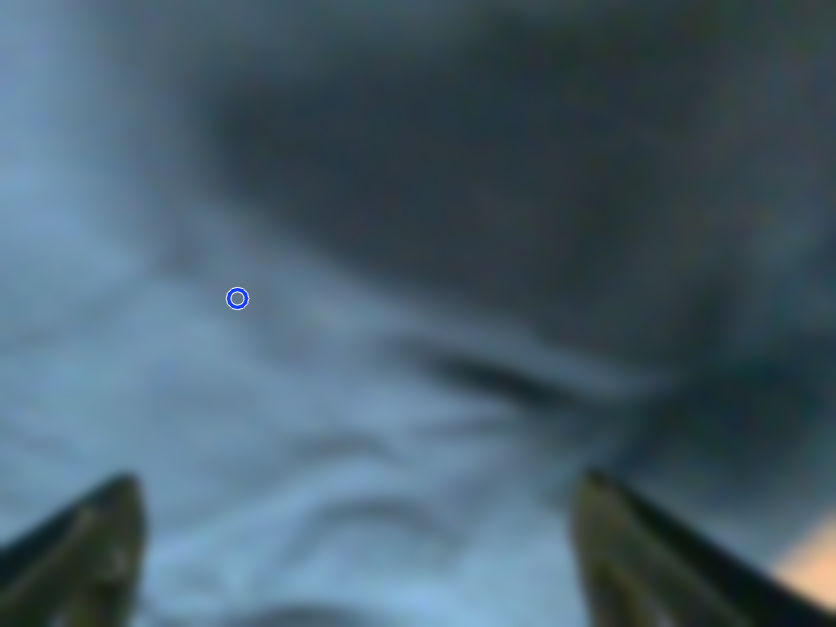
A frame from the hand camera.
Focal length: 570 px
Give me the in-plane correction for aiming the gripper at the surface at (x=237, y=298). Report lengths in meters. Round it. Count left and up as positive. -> [0.03, 0.01]
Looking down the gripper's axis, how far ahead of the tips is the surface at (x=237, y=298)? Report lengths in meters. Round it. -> 0.07
